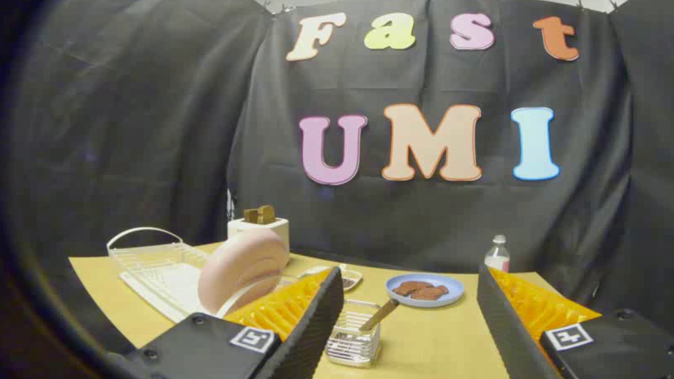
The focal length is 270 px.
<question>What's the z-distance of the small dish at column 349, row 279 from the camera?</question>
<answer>71.8cm</answer>
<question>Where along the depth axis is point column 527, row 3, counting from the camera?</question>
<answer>73.6cm</answer>
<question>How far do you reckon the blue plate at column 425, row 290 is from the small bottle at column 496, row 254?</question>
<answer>20.0cm</answer>
